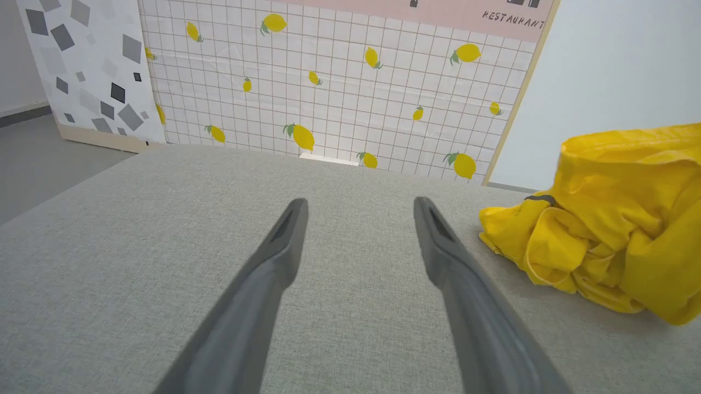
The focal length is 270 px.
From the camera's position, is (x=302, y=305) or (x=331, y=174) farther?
(x=331, y=174)

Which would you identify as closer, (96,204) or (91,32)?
(96,204)

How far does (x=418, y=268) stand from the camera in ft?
0.847

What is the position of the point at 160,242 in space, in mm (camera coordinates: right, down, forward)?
(-182, 53, 254)

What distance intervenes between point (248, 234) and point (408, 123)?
74.1 centimetres

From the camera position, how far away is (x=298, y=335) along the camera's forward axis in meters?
0.194

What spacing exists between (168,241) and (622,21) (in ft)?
4.425

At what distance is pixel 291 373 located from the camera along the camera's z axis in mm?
174

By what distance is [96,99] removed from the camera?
1.003 meters

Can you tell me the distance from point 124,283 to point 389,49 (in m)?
0.828

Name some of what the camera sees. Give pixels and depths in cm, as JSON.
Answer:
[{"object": "garment", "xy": [619, 218], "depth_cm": 19.8}]

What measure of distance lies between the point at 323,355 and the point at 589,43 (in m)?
1.229

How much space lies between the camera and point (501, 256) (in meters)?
0.286

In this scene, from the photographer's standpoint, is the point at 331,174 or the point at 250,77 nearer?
the point at 331,174

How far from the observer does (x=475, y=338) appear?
0.061 meters

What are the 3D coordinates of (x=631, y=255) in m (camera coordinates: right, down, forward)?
(0.218, 0.053, 0.195)

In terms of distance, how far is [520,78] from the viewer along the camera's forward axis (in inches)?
31.01

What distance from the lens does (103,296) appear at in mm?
200
